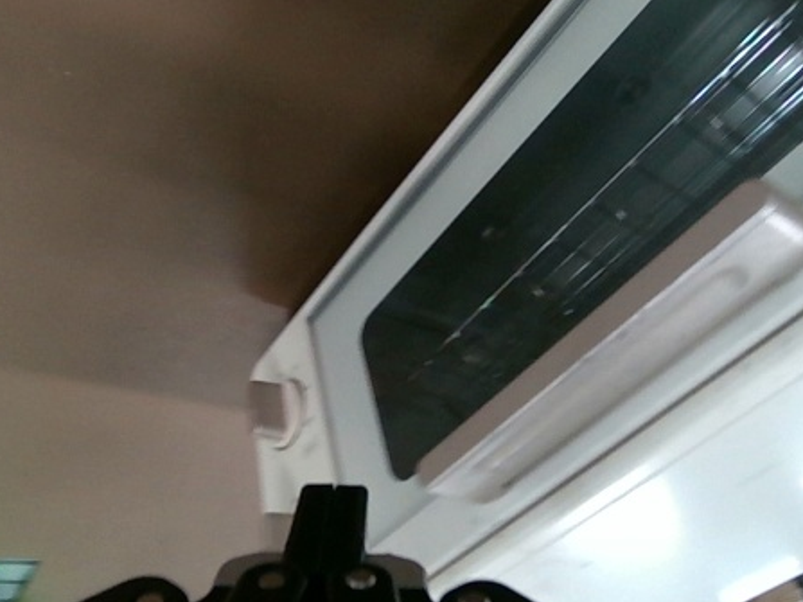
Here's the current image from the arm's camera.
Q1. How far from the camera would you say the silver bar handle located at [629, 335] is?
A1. 17.9 cm

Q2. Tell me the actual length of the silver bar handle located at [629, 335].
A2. 13.2 cm

